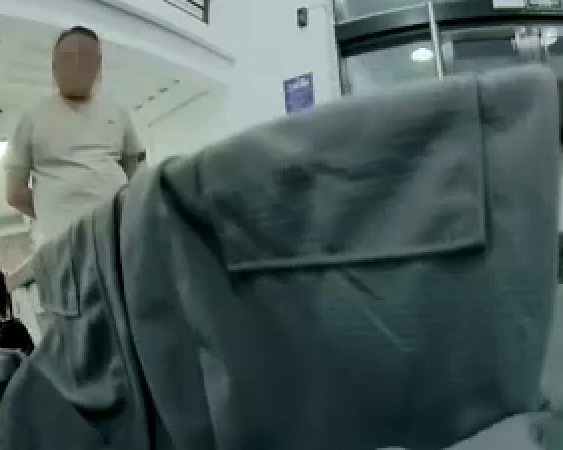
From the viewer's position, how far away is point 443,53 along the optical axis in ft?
8.03

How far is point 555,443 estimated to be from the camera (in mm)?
424

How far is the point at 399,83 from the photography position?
2.73 metres

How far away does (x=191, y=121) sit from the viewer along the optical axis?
11.892 feet

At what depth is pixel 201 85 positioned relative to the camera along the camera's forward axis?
323.1 centimetres

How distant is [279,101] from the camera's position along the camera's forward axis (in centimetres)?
300.1
